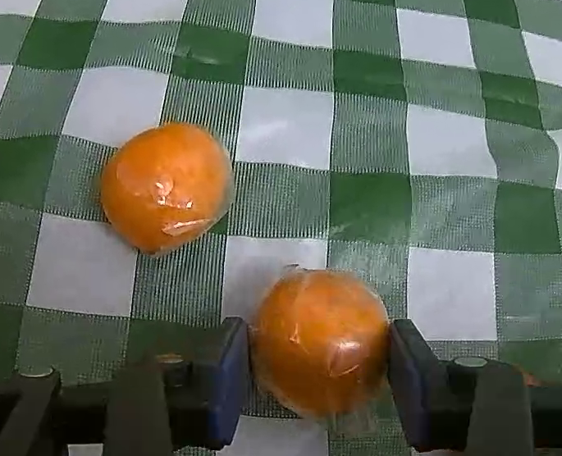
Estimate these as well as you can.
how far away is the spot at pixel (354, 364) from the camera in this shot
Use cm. 13.2 cm.
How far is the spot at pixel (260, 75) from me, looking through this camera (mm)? 217 mm.
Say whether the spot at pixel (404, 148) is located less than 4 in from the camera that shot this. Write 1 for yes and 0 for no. 0
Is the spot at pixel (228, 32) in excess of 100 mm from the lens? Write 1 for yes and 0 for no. 1
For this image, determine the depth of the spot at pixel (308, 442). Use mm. 168 mm.
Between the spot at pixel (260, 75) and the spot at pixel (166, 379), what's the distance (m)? 0.143 m.
